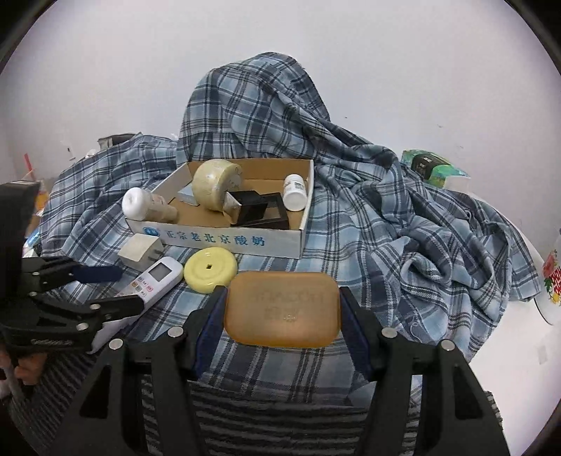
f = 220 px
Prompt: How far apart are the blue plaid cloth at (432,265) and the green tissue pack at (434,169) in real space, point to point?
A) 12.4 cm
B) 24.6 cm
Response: B

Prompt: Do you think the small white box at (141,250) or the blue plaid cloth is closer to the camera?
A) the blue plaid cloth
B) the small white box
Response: A

